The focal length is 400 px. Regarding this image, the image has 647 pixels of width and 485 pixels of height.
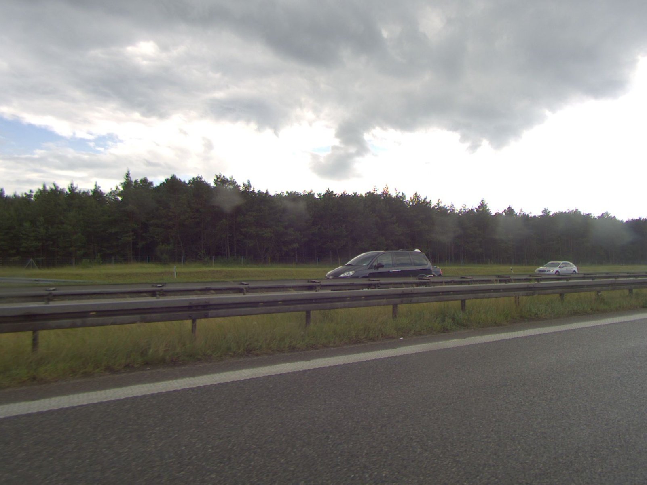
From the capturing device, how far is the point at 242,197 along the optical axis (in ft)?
185

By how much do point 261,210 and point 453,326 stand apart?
46.6 metres

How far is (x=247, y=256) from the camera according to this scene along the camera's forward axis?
179 feet

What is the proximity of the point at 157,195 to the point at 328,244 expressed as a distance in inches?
981

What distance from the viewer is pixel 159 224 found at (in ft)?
172

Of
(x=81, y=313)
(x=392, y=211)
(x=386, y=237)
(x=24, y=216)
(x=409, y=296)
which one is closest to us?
(x=81, y=313)

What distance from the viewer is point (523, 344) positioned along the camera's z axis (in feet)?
20.9

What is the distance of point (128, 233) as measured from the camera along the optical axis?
49299mm

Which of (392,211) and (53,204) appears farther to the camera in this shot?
(392,211)

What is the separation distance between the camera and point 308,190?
79.4 metres

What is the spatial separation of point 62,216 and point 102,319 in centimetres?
4859

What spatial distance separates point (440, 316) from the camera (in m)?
8.26

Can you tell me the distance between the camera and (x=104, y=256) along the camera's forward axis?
51.9 m

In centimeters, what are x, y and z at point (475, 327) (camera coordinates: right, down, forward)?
(298, 160, 780)

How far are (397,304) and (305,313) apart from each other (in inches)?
79.1

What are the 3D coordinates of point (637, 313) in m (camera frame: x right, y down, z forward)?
(7.62, 1.66, 9.73)

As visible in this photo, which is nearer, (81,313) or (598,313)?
(81,313)

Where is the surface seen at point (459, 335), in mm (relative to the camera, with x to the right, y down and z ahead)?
(2516, 1654, 7410)

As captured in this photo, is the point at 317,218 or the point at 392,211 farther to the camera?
the point at 392,211

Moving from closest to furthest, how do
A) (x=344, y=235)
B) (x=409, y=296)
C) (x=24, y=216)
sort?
(x=409, y=296), (x=24, y=216), (x=344, y=235)

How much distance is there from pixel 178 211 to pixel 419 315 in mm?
49424

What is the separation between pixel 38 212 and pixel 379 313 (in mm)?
49451

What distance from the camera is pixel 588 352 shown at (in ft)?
19.5
